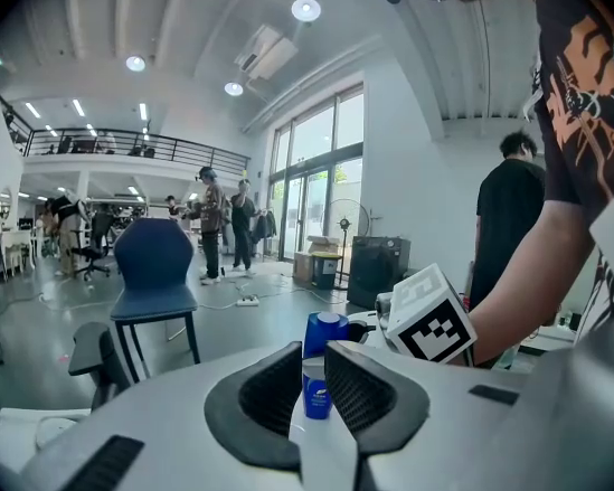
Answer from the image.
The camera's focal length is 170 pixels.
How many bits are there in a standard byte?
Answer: Eight bits
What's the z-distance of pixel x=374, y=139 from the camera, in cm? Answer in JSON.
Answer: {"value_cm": 267}
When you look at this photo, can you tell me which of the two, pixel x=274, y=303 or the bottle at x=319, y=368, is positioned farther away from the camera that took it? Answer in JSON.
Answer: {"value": "pixel x=274, y=303"}
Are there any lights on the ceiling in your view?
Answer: Yes, there are several ceiling lights.
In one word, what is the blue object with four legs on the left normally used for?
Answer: Sitting
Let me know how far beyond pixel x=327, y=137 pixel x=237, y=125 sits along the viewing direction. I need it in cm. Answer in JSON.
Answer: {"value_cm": 149}
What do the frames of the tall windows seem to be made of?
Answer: The window frames seem to be made of metal.
